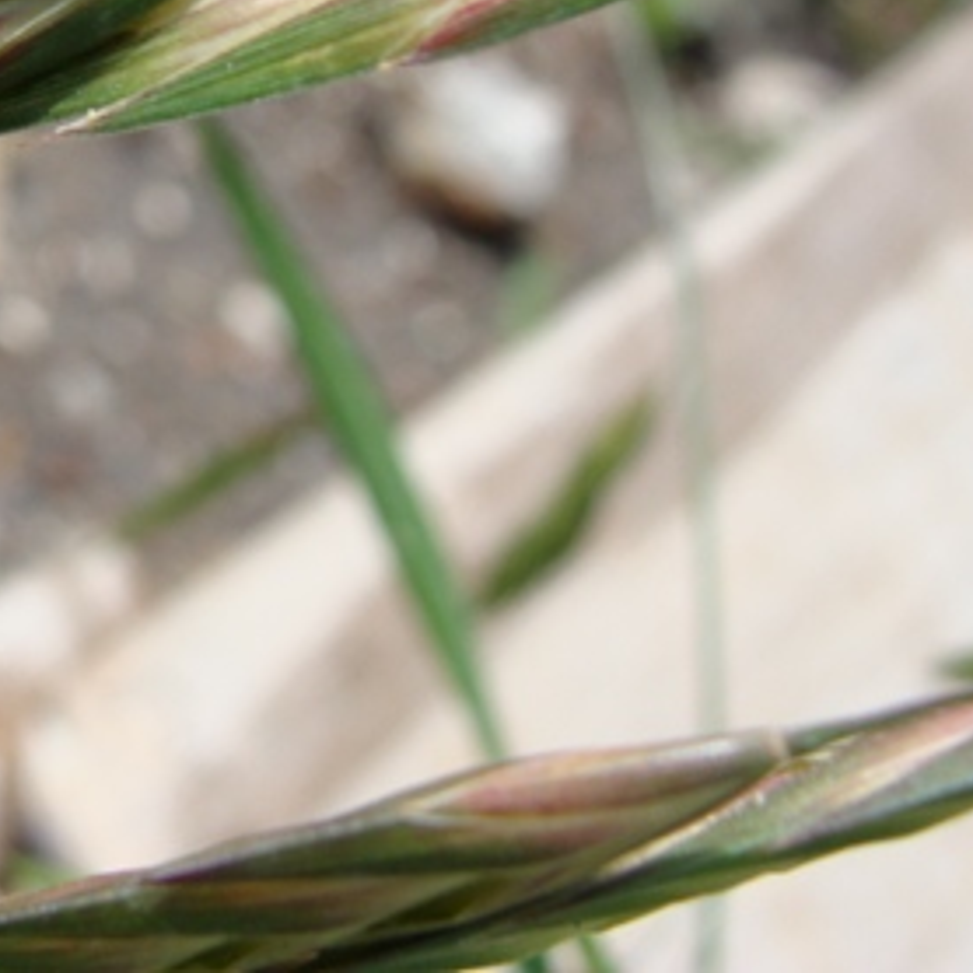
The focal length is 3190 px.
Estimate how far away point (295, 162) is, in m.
0.379
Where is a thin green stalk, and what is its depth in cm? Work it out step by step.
Position in the image: (358, 432)
Endpoints: (211, 124), (505, 747)
Apparent size = sqrt((505 - 211)^2 + (747 - 124)^2) = 689 px
Real size ≈ 3.9 cm
Depth = focal length * real size / apparent size = 3190 * 3.9 / 689 = 18.1 cm
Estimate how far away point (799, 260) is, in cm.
29.1
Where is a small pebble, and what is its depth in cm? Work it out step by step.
Position in the image: (481, 141)
Endpoints: (404, 99), (558, 187)
Apparent size = sqrt((558 - 404)^2 + (187 - 99)^2) = 177 px
Real size ≈ 2.1 cm
Depth = focal length * real size / apparent size = 3190 * 2.1 / 177 = 37.8 cm
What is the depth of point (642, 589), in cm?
27.7
